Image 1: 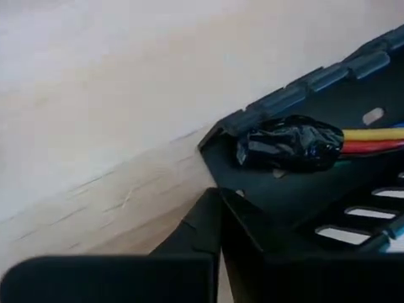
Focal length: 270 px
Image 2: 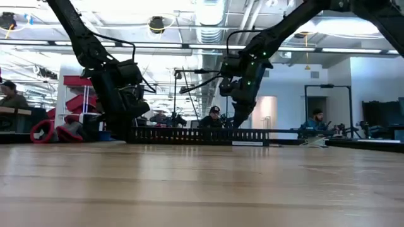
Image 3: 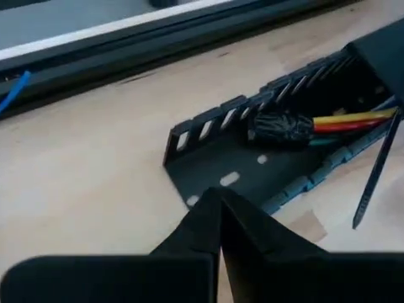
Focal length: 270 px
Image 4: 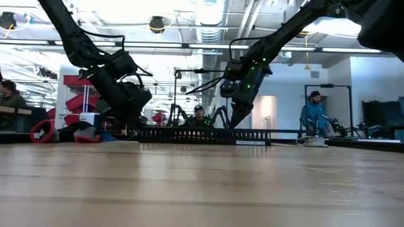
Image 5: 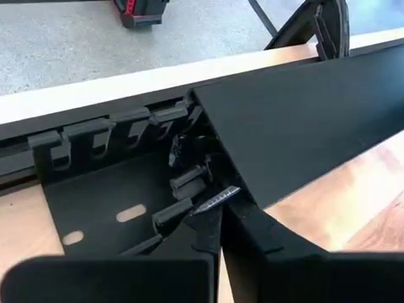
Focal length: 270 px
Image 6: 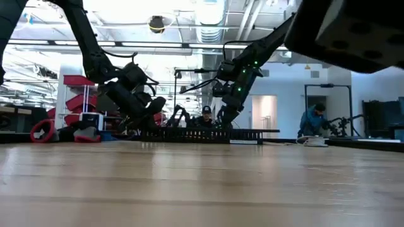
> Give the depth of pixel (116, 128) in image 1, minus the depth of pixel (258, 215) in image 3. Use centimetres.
2.3 centimeters
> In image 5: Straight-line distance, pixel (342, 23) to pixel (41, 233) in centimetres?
23.6 centimeters
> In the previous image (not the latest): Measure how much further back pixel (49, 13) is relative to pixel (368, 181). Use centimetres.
82.6 centimeters
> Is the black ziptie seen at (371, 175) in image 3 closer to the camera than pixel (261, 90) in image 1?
no
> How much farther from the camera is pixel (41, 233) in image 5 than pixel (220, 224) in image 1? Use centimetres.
3.0 centimeters
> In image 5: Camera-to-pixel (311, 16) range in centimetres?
22.8 centimeters
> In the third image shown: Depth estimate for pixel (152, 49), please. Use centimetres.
16.3 centimeters
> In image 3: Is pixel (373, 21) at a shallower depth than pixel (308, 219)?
no
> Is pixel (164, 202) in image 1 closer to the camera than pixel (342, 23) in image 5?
yes
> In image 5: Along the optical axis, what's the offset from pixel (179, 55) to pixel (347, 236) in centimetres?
-100.8 centimeters
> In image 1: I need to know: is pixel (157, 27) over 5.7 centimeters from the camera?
yes
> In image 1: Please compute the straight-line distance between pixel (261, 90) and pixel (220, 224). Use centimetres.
6.2 centimeters
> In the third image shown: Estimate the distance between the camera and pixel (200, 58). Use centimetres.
18.0 centimeters
